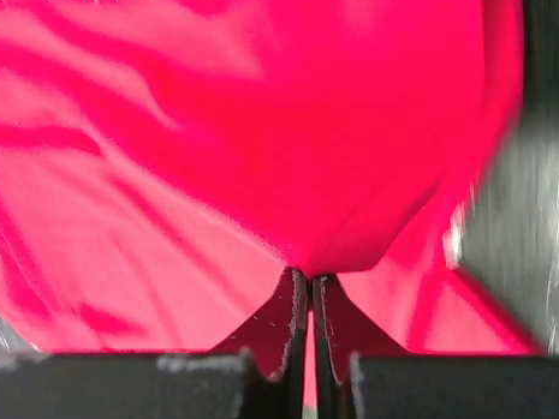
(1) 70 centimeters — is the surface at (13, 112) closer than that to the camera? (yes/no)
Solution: Yes
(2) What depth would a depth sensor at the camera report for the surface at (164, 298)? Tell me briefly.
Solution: Depth: 37.7 centimeters.
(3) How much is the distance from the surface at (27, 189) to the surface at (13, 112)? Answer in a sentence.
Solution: I get 7.3 centimeters.
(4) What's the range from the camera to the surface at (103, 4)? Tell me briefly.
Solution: Approximately 26.5 centimeters.
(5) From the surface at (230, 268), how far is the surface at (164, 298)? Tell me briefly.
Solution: Close to 9.3 centimeters.
